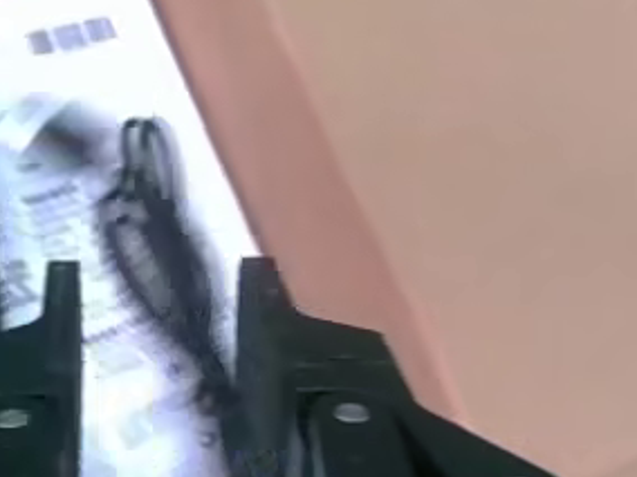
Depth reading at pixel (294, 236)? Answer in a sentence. Pixel (294, 236) appears at a camera distance of 336 millimetres.
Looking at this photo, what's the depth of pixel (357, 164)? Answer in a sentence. The distance from the camera to pixel (357, 164) is 318 millimetres.
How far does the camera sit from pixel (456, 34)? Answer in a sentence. Pixel (456, 34) is at a depth of 348 millimetres.
